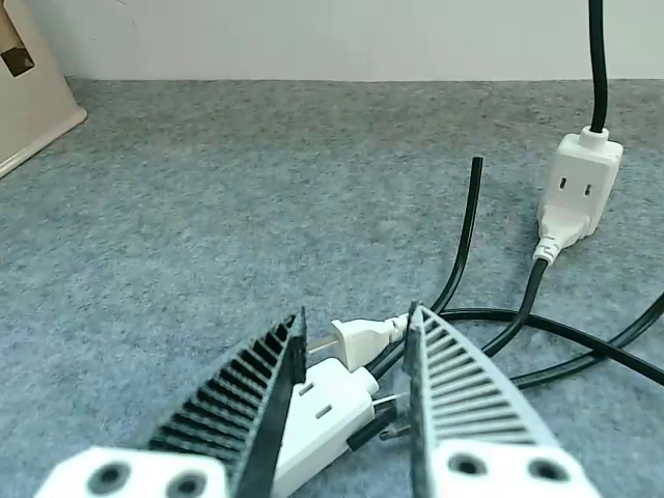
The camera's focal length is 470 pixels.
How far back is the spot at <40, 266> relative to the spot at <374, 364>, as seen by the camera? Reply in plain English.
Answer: Depth difference is 3.2 inches.
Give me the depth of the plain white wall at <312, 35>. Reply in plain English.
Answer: 16.2 inches from the camera.
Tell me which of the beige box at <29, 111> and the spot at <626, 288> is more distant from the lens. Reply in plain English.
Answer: My answer is the beige box at <29, 111>.
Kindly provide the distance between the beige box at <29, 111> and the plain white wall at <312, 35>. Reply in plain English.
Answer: It comes to 9.5 inches.
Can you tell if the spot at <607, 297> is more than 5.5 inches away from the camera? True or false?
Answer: True.
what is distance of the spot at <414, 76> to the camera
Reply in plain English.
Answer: I'd estimate 16.2 inches.
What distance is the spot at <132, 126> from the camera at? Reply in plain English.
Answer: Maybe 16.1 inches.
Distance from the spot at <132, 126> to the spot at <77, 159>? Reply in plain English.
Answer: That's roughly 2.2 inches.
